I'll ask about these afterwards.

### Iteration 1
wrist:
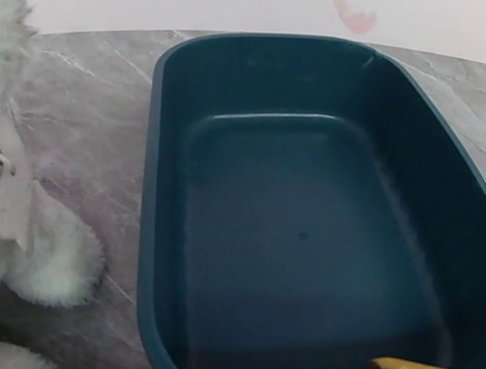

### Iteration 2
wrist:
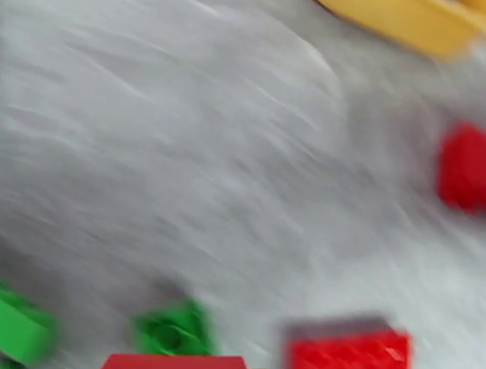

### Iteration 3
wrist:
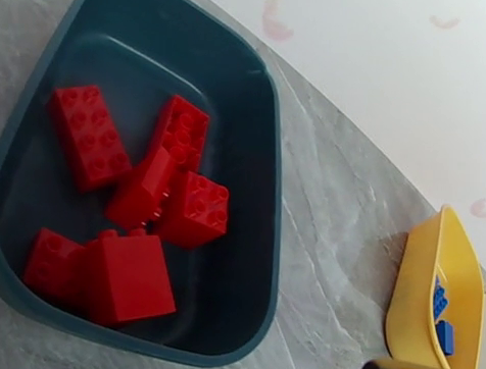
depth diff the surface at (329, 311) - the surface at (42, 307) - 8.8 inches
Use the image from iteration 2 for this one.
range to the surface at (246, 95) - 9.5 inches
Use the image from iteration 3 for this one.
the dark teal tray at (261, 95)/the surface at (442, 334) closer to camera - The dark teal tray at (261, 95)
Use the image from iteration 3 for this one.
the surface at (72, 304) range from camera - 7.8 inches
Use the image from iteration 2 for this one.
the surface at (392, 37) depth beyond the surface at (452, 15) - 1.9 inches
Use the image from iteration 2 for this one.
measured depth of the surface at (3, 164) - 8.0 inches
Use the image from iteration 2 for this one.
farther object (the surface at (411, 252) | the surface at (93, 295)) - The surface at (411, 252)
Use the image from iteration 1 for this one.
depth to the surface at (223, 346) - 7.4 inches
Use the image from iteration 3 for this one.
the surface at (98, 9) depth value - 11.0 inches
